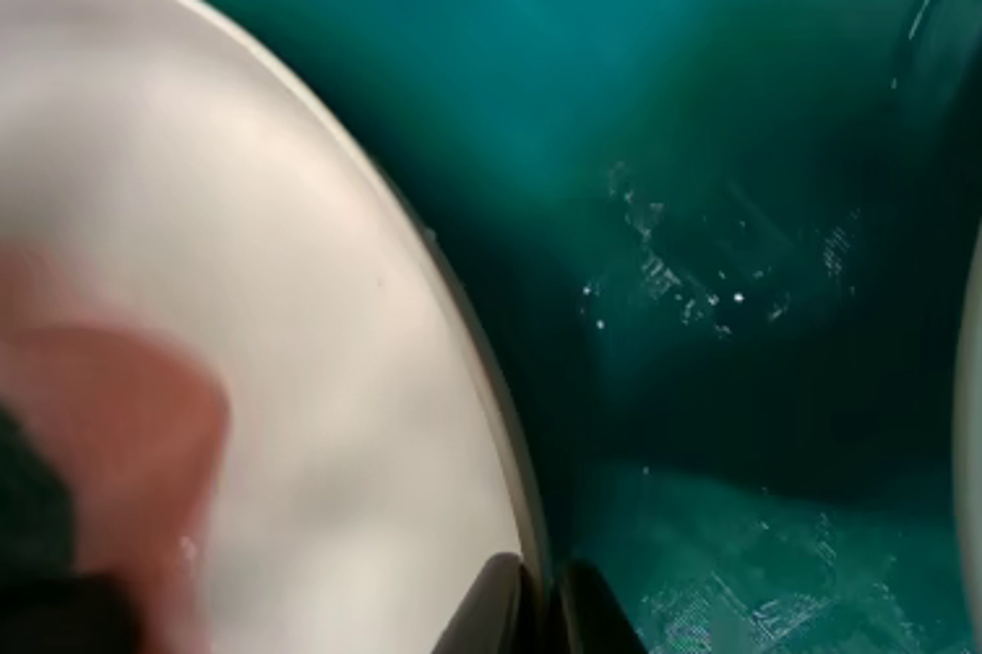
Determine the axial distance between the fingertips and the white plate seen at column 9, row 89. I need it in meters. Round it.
Still 0.07 meters.
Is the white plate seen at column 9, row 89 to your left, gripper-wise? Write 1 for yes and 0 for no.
1
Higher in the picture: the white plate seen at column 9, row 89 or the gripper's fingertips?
The white plate seen at column 9, row 89 is higher in the picture.
